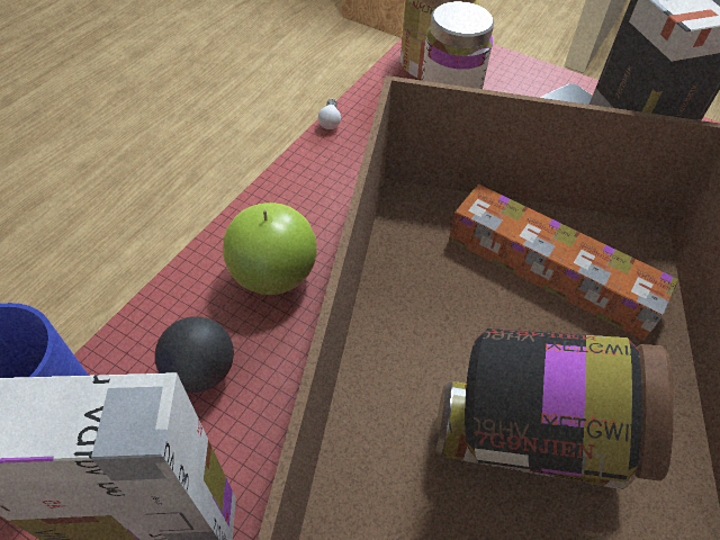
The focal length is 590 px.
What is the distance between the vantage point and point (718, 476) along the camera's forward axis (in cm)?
41.9

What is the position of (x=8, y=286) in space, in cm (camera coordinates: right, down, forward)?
(-80.9, 3.8, 139.2)

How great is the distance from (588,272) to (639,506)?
0.182 m

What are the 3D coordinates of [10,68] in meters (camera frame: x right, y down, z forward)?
(-1.098, -0.636, 1.900)

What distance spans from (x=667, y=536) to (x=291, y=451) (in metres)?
0.276

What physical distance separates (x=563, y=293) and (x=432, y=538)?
0.237 m

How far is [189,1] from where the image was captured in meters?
2.177

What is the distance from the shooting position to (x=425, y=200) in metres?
0.588

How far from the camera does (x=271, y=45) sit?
6.631 feet

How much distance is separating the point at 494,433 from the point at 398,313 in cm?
19.5

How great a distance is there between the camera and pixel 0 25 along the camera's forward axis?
204.5 cm

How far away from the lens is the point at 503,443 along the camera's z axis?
12.70 inches

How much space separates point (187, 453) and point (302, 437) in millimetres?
71

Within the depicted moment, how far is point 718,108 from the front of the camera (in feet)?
6.168

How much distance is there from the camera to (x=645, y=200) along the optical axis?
562 mm

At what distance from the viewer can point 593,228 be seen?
1.872 ft

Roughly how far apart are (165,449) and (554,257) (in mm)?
360

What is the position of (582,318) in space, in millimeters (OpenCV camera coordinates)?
(193, 43, 506)
